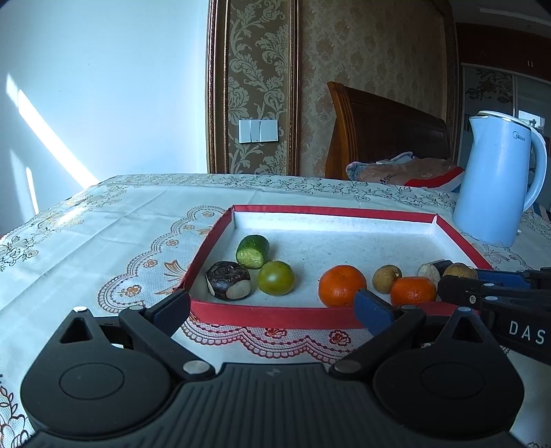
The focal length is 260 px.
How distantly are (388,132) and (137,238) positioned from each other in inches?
59.10

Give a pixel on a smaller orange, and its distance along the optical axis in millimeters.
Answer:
[412,291], 196 millimeters

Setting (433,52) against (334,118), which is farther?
(433,52)

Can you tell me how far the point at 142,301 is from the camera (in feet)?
0.728

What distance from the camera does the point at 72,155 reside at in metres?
0.661

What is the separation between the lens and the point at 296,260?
30.0cm

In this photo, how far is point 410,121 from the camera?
156.5cm

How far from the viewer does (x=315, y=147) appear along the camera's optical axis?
1.230 m

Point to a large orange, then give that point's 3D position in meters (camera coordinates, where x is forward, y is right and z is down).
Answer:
(341, 285), at (0.209, 0.058, 0.047)

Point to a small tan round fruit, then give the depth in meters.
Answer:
(386, 278), 0.228 meters

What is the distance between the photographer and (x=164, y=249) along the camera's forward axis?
0.313m

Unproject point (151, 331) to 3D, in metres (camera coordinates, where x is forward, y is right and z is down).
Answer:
(0.073, -0.040, 0.033)

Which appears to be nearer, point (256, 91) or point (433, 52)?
point (256, 91)

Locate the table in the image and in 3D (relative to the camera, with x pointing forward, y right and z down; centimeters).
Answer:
(120,214), at (41.3, -27.8, -2.8)

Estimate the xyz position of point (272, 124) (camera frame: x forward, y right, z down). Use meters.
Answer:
(0.984, -0.002, -0.425)

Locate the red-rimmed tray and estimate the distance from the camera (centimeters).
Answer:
(275, 315), 18.9 centimeters

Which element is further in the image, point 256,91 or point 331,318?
point 256,91

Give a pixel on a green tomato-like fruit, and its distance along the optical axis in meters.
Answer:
(275, 277), 0.229 meters

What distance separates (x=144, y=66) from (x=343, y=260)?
2.892ft

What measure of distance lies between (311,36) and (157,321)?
1.330 meters

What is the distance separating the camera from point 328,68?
43.41 inches

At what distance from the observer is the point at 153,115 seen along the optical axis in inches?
30.29

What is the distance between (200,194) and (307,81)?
35.10 inches
